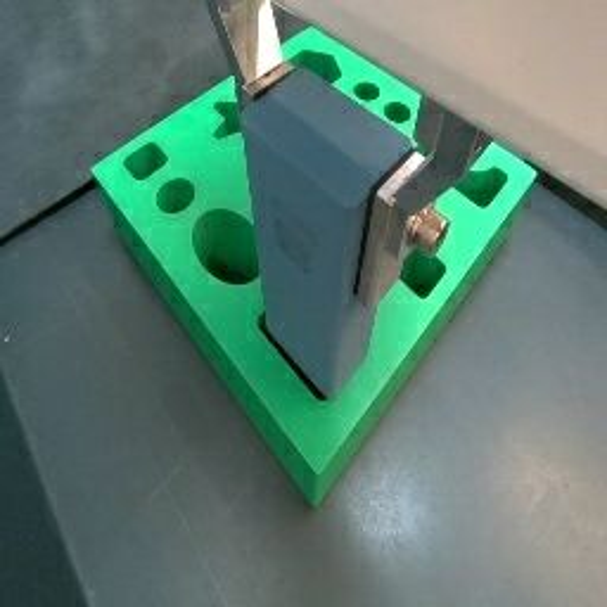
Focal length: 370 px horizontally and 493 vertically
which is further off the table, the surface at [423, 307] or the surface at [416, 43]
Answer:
The one that's higher is the surface at [416, 43].
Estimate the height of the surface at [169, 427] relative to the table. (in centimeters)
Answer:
Measured up from the table, the surface at [169, 427] is at 0.0 centimeters.
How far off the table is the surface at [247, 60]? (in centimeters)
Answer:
The surface at [247, 60] is 15.7 centimeters above the table.
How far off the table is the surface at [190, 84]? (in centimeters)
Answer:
The surface at [190, 84] is 2.1 centimeters above the table.
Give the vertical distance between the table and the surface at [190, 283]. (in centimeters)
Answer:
Relative to the table, the height of the surface at [190, 283] is 4.9 centimeters.
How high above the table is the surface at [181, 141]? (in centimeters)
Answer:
The surface at [181, 141] is 5.0 centimeters above the table.
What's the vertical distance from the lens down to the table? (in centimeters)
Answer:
The camera is 22.1 centimeters above the table.
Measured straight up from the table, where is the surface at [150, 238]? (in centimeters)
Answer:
Relative to the table, the height of the surface at [150, 238] is 4.9 centimeters.
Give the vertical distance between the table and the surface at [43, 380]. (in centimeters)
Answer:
The surface at [43, 380] is 0.0 centimeters above the table.
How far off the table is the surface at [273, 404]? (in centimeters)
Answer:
Measured up from the table, the surface at [273, 404] is at 4.9 centimeters.
